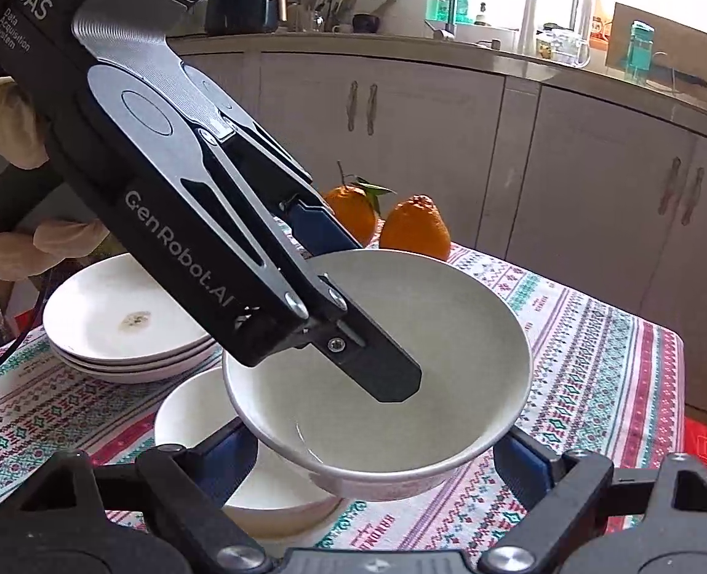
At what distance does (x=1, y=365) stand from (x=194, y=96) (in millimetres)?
353

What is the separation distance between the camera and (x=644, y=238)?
926mm

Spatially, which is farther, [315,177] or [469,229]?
[315,177]

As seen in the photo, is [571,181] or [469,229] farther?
[469,229]

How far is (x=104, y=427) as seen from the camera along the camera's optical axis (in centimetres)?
29.3

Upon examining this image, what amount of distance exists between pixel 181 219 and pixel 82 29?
0.225 ft

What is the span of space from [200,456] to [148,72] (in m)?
0.115

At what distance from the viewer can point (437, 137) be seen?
3.671 feet

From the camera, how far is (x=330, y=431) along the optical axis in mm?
158

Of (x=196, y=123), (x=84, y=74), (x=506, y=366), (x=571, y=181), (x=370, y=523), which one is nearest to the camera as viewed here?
(x=84, y=74)

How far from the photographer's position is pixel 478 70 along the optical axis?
990mm

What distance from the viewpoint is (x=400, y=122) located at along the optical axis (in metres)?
1.153

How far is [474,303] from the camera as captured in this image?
171 millimetres

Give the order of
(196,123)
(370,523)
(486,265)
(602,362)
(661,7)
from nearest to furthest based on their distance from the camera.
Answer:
(196,123) < (370,523) < (602,362) < (486,265) < (661,7)

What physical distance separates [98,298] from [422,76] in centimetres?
95.5

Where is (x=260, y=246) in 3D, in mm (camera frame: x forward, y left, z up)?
(111, 23, 10)

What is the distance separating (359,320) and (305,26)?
1.601 meters

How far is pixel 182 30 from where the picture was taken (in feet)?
4.853

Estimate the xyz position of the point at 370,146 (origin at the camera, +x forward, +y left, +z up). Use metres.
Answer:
(1.230, -0.043, 0.390)

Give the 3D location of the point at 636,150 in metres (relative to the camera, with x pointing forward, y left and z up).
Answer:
(0.865, -0.633, 0.322)

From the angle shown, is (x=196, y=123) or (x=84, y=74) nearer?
(x=84, y=74)

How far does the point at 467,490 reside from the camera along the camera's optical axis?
276mm

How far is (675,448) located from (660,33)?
1355 millimetres
